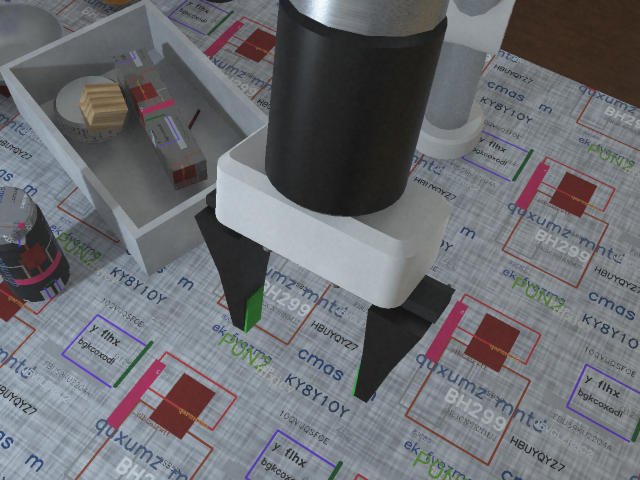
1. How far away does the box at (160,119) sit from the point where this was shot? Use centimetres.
Around 82.7 centimeters.
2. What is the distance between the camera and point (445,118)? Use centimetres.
Maybe 84.1 centimeters.
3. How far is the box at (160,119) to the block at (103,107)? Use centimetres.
Roughly 6.3 centimeters in a straight line.
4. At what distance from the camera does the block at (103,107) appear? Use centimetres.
That's 80.5 centimeters.
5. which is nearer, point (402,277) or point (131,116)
point (402,277)
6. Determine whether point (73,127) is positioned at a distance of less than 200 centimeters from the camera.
yes
